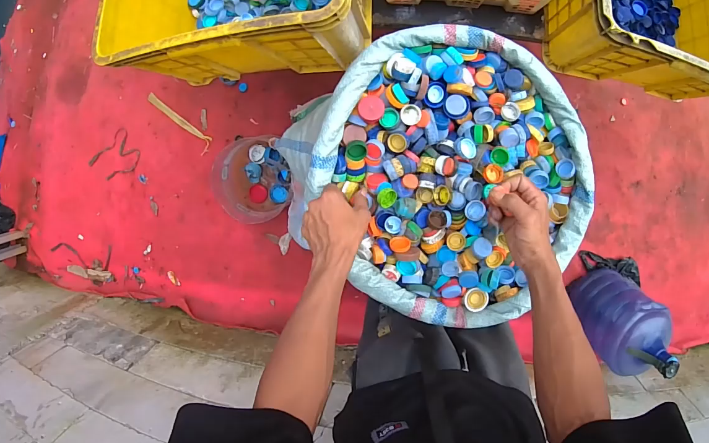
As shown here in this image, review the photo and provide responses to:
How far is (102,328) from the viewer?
3.722ft

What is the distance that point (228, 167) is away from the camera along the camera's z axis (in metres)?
1.146

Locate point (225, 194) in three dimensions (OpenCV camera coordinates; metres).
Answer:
(-0.404, -0.083, 1.137)

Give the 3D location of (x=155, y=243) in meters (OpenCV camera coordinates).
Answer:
(-0.799, 0.084, 1.375)

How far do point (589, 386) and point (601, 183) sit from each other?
1073 millimetres

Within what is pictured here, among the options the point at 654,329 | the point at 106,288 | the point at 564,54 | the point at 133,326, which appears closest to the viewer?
the point at 564,54

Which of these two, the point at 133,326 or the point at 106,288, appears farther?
the point at 106,288

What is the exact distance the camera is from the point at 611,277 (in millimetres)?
1060

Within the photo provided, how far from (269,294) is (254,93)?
716 mm

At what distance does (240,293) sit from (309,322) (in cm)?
103.3

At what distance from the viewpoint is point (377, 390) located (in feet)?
1.845

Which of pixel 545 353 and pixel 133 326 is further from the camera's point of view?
pixel 133 326

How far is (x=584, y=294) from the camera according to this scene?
1.055 meters

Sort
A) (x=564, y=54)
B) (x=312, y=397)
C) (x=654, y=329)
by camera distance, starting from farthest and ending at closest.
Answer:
(x=654, y=329) → (x=564, y=54) → (x=312, y=397)

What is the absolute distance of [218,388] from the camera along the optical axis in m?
0.959

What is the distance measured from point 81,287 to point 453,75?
1.763 m

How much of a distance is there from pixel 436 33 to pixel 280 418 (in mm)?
545

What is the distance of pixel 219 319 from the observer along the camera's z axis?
1.326m

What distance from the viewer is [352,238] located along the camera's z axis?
47.8 centimetres

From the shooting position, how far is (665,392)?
0.833m

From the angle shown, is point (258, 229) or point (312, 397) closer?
point (312, 397)

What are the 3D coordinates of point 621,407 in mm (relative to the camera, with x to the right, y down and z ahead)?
(764, 548, 803)

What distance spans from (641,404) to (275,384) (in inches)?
43.26
